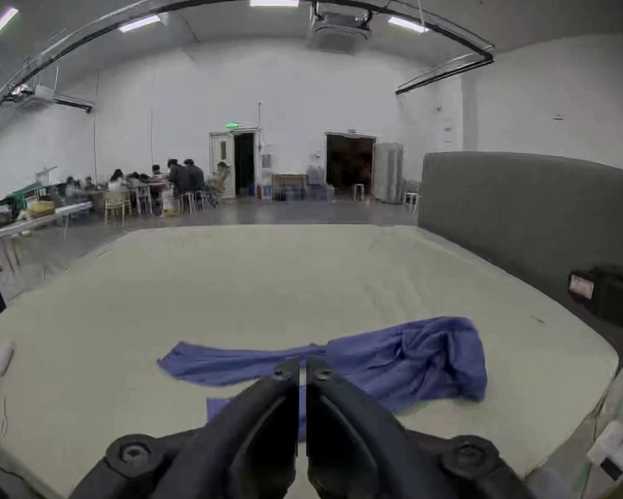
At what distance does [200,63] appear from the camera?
520.9cm

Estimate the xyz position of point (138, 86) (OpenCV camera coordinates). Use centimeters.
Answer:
(-546.8, -533.6, 497.4)

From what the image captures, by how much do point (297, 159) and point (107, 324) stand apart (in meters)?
6.993

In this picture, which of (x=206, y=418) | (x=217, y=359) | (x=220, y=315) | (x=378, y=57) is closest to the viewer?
(x=206, y=418)

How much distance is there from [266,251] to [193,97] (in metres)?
7.341

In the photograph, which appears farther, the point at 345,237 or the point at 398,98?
the point at 398,98

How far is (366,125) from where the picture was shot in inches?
266.29

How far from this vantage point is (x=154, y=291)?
60.0 cm

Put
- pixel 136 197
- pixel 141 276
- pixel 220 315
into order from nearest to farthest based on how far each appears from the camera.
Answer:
pixel 220 315 → pixel 141 276 → pixel 136 197

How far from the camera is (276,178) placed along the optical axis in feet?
21.273

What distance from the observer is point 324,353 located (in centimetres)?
40.1

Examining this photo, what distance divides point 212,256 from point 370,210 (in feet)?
16.417

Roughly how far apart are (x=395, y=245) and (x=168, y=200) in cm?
465.0

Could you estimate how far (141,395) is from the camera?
0.270 meters

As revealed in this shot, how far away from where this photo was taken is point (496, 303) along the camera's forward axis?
0.577 m

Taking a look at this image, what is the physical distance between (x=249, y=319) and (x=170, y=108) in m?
7.907

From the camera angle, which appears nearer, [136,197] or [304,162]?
[136,197]

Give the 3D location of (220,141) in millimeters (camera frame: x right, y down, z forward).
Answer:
(-2703, -3257, 6264)

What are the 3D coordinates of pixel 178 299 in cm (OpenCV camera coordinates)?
(-36.5, 13.7, 57.3)

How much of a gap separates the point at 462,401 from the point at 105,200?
5.993 meters

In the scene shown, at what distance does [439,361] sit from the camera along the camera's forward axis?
0.335 metres

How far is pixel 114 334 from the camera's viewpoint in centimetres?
39.4

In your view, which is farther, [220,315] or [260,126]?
[260,126]
